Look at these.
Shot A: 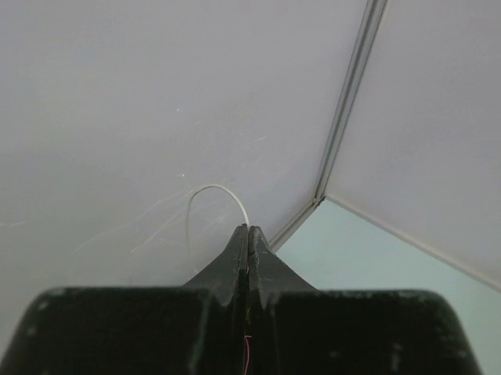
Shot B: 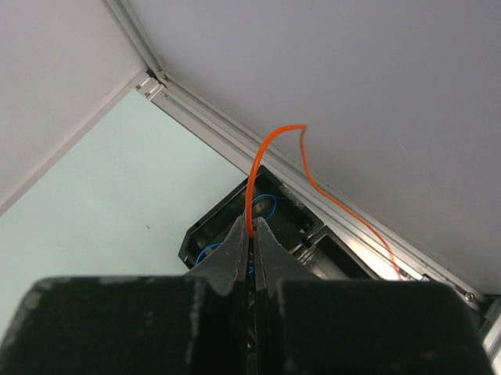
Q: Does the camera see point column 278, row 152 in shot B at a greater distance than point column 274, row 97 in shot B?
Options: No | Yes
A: Yes
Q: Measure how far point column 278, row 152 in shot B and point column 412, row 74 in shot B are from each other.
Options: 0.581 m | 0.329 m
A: 0.329 m
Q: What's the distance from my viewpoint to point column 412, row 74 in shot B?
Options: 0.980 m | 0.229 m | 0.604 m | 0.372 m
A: 0.229 m
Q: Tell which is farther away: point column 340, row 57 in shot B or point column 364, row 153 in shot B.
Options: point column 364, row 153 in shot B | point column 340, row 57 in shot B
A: point column 364, row 153 in shot B
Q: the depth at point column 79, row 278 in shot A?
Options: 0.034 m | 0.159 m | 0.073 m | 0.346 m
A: 0.346 m
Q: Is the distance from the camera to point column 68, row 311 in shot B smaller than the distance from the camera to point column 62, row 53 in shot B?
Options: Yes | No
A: Yes
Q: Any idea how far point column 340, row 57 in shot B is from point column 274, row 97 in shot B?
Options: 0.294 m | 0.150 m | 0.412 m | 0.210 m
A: 0.150 m
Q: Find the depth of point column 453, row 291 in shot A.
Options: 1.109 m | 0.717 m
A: 0.717 m
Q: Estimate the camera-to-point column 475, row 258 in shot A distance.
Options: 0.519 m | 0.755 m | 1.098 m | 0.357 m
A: 0.755 m
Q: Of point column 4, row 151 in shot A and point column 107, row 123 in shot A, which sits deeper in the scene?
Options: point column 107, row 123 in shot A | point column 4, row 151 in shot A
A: point column 107, row 123 in shot A
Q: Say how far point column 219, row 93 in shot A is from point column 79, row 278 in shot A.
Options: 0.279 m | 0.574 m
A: 0.279 m
